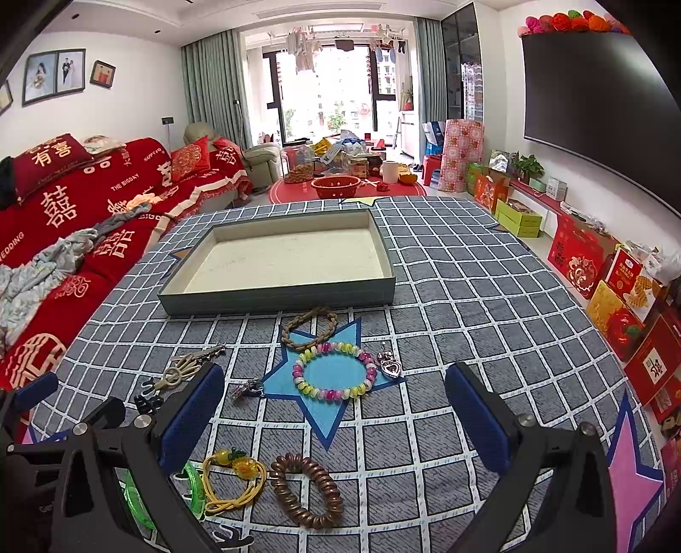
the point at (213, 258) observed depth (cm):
40.6
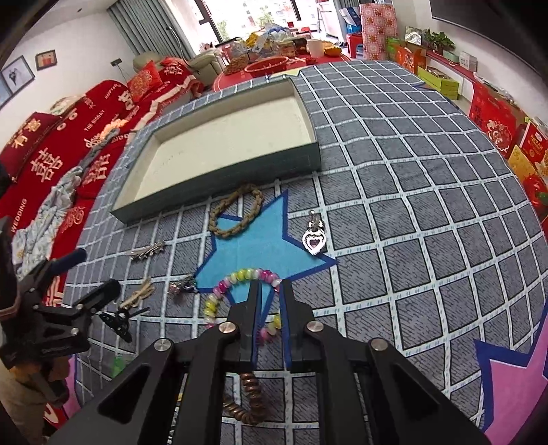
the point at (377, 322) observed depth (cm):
12.2
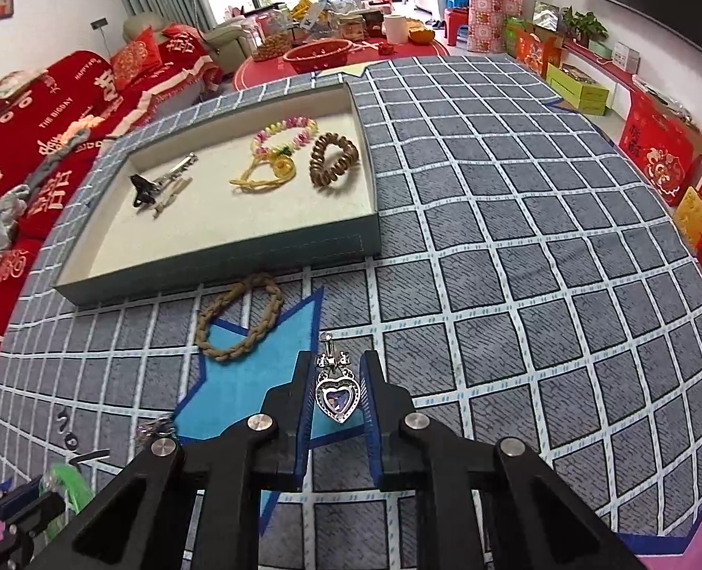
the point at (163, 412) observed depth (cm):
15.8
